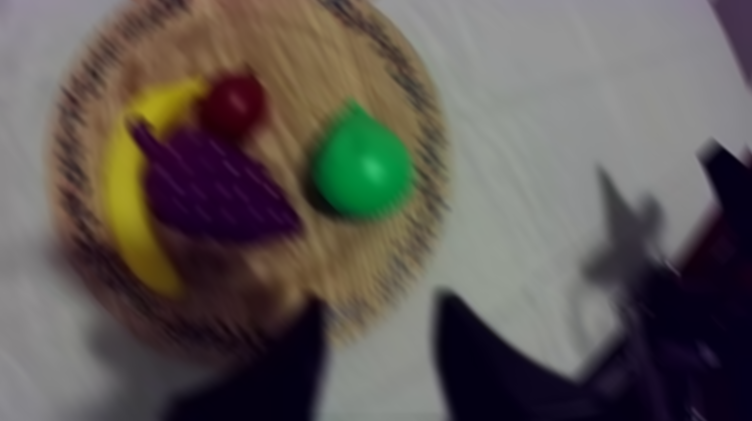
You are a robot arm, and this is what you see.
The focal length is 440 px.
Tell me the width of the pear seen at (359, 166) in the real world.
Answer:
approximately 7.3 cm
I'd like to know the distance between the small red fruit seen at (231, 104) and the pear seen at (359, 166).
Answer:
approximately 9.7 cm
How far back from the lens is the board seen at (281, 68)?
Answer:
approximately 33.7 cm
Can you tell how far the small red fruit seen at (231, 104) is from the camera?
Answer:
approximately 27.5 cm
